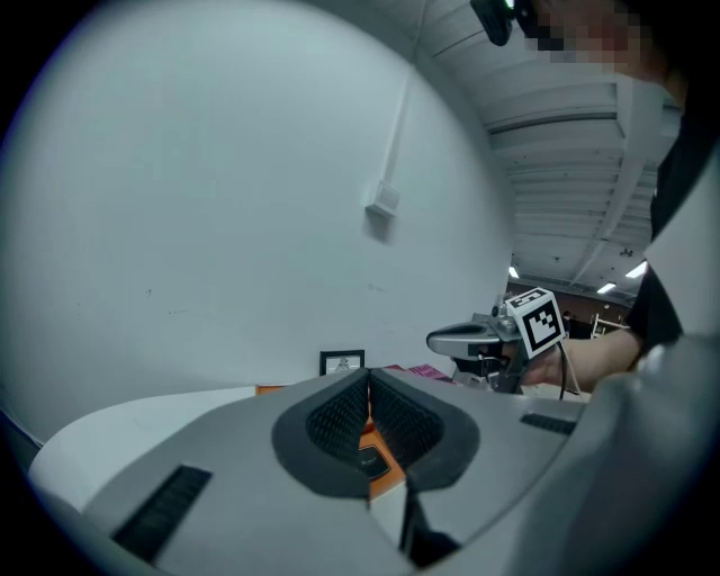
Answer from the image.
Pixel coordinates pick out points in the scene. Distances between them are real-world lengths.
Going straight from pixel (260,207) to pixel (414,259) covers 21 inches.
Given pixel (260,207) and pixel (336,237), the farther one from the lens is pixel (336,237).
The actual distance between pixel (336,237) and pixel (423,321) is close to 21 inches.
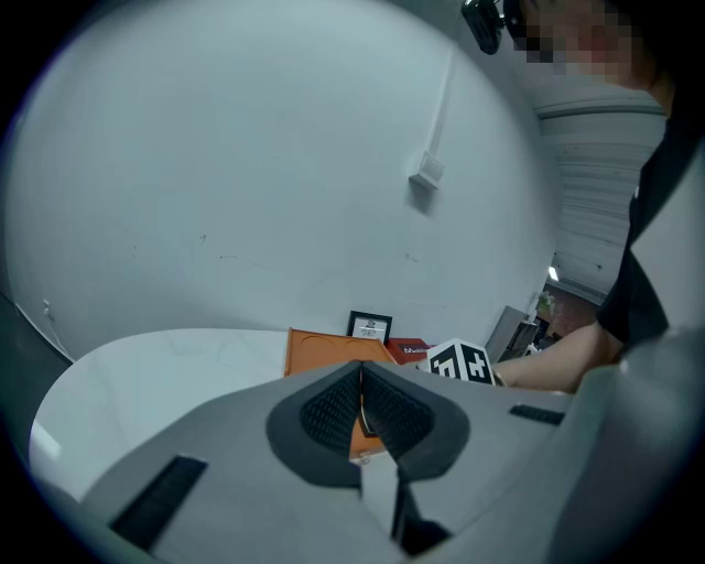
Going straight from pixel (382,285) to pixel (339,181) covers 13 inches.
Given pixel (453,153) and pixel (476,360), the farther one from the lens is pixel (453,153).
The actual distance between pixel (405,132) and pixel (342,252) is close to 16 inches.
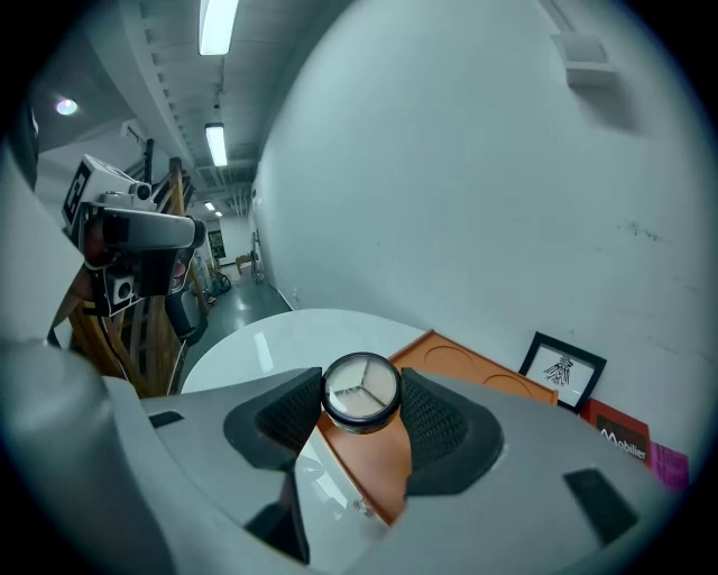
Going straight from pixel (337,272) to pixel (390,417) covers 29 inches.
Given pixel (441,239) and pixel (390,417), the farther one from the lens is pixel (441,239).
The actual distance between pixel (273,268) and pixel (430,252) is close to 95 inches.
